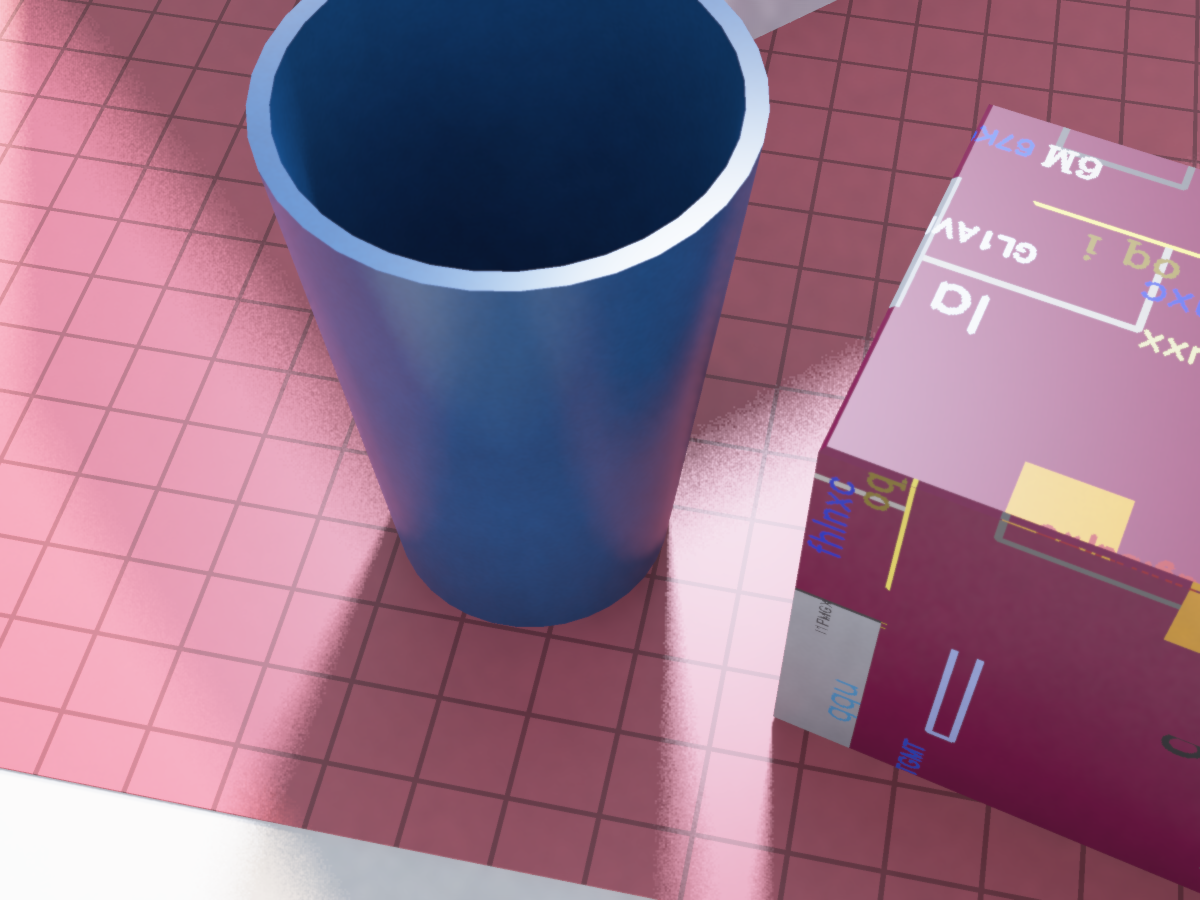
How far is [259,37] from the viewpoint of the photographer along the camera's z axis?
0.38 m

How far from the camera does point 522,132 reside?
27.0 centimetres

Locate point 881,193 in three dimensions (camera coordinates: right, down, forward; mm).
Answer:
(56, -51, 351)

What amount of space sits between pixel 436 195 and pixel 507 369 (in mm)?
61

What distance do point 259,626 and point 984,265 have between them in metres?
0.13

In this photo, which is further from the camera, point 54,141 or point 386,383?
point 54,141

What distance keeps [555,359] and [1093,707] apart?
89 mm

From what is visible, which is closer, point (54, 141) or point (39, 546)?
point (39, 546)

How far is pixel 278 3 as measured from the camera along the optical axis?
384mm

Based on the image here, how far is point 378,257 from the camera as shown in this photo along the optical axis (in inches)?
8.30

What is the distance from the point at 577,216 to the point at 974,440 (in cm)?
8.6

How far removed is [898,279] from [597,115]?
0.10m

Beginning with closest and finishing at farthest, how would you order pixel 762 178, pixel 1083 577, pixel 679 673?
pixel 1083 577
pixel 679 673
pixel 762 178

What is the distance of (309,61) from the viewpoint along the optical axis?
0.24 m

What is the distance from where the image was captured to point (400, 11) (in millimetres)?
248

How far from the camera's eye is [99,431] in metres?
0.32

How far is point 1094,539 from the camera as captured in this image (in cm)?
21.4

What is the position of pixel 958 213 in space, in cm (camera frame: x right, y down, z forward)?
(5.0, -3.3, 24.5)

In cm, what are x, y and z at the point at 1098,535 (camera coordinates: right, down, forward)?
(6.1, 1.0, 21.4)

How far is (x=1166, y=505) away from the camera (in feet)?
0.71

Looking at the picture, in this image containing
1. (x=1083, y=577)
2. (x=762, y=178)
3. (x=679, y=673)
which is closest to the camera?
(x=1083, y=577)

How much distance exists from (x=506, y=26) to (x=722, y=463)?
3.66 inches
